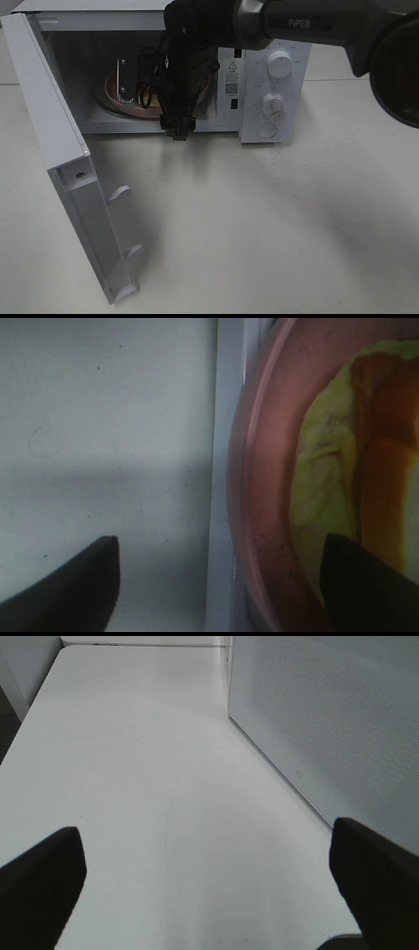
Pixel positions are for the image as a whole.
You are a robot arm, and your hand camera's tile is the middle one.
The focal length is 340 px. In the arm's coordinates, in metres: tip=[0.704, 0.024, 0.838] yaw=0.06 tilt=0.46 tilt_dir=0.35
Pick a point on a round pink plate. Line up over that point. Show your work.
Round pink plate: pixel (266, 491)
Where the gripper would land: (151, 491)
Gap right in the image ≈ 0.033 m
Gap up in the image ≈ 0.015 m
Image right, in the arm's axes = (cos(yaw), sin(yaw)) = (cos(0.06), sin(0.06)) = (0.998, 0.060)
Image up, in the arm's axes = (-sin(yaw), cos(yaw)) = (-0.060, 0.998)
Move = gap right × image right + gap up × image up = 0.033 × (0.998, 0.060) + 0.015 × (-0.060, 0.998) = (0.032, 0.017) m
Target = tip + move = (0.704, 0.024) + (0.032, 0.017) = (0.736, 0.041) m
Length of the move = √(0.032² + 0.017²) = 0.036 m
Lined up before the move (within 0.02 m)? 0.036 ≥ 0.02, so no
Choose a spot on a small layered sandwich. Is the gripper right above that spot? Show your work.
Small layered sandwich: pixel (366, 456)
Where the gripper would land: (151, 491)
Gap right in the image ≈ 0.076 m
Gap up in the image ≈ 0.030 m
Image right, in the arm's axes = (cos(yaw), sin(yaw)) = (cos(0.06), sin(0.06)) = (0.998, 0.060)
Image up, in the arm's axes = (-sin(yaw), cos(yaw)) = (-0.060, 0.998)
Move = gap right × image right + gap up × image up = 0.076 × (0.998, 0.060) + 0.030 × (-0.060, 0.998) = (0.074, 0.034) m
Target = tip + move = (0.704, 0.024) + (0.074, 0.034) = (0.778, 0.058) m
Length of the move = √(0.074² + 0.034²) = 0.081 m
Lined up (within 0.02 m)? 0.081 ≥ 0.02, so no
